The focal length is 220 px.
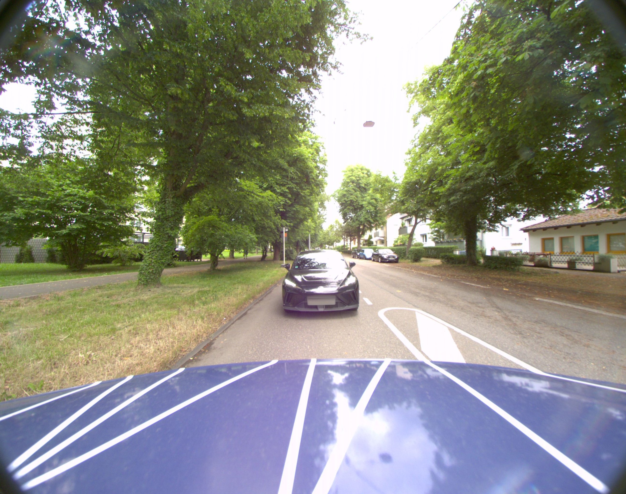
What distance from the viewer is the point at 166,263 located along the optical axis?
6.61 m

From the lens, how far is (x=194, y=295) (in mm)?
6916

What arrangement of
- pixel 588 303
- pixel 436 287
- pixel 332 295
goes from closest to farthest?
pixel 332 295 < pixel 588 303 < pixel 436 287

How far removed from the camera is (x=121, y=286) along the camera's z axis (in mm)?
8464

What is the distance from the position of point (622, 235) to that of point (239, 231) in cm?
2120

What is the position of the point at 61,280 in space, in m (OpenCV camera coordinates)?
(-10.95, 1.34, 9.52)

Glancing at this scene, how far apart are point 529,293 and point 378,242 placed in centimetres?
4540

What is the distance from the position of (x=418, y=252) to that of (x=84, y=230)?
2425 centimetres

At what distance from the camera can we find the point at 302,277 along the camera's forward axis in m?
5.43

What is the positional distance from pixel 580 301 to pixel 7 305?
15618mm

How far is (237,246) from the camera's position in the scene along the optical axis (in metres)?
10.3

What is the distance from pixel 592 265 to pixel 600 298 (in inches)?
284

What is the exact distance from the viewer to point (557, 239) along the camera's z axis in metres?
15.4

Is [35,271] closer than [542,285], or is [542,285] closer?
[542,285]

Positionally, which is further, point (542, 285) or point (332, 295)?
point (542, 285)

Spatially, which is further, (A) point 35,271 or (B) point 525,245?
(B) point 525,245

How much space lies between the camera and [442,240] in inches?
981

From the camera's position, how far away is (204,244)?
10147 millimetres

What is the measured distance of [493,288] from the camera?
8322 mm

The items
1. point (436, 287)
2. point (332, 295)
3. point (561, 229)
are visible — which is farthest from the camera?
point (561, 229)

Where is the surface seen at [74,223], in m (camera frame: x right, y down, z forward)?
(-13.39, -1.43, 12.30)

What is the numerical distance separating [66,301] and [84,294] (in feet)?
2.58

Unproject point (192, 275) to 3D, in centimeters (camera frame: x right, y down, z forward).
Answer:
(-667, 144, 1200)
